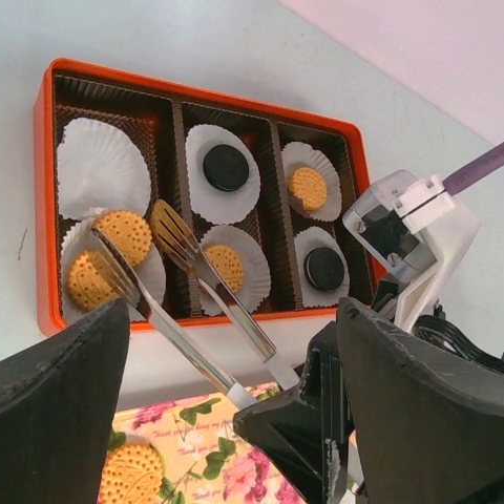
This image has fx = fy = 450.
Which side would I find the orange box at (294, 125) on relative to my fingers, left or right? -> right
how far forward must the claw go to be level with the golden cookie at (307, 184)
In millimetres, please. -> 291 mm
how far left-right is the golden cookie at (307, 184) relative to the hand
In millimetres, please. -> 80 mm to the right
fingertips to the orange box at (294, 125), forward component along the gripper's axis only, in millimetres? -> 312 mm
